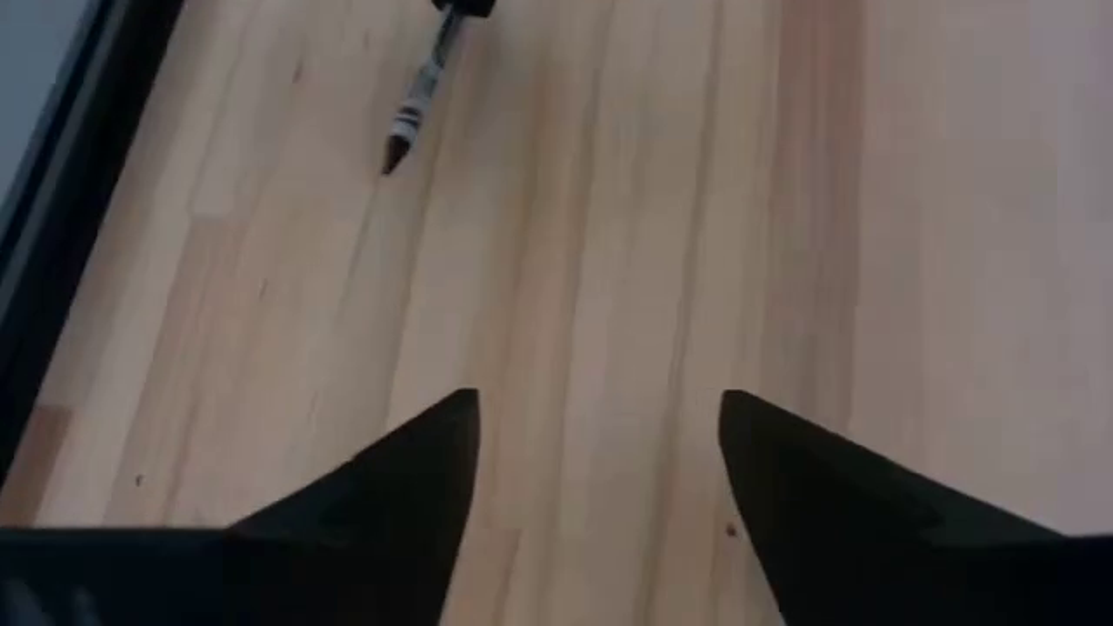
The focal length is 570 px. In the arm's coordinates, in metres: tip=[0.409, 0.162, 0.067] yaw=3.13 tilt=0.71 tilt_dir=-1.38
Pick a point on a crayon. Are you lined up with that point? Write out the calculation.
Crayon: pixel (414, 106)
Where the gripper would land, going straight down: (631, 452)
Offset right in the picture ≈ -0.071 m
Offset up in the picture ≈ 0.120 m
Picture right, in the arm's axes = (cos(yaw), sin(yaw)) = (cos(3.13), sin(3.13)) = (-1.000, 0.012)
Picture up, in the arm's axes = (-sin(yaw), cos(yaw)) = (-0.012, -1.000)
Move = offset right · picture right + offset up · picture up = -0.071 · (-1.000, 0.012) + 0.120 · (-0.012, -1.000) = (0.070, -0.121) m
Goal = tip + move = (0.409, 0.162) + (0.070, -0.121) = (0.479, 0.041) m
Length of the move = √(0.070² + (-0.121)²) = 0.140 m
Lined up (within 0.02 m)? 0.140 ≥ 0.02, so no
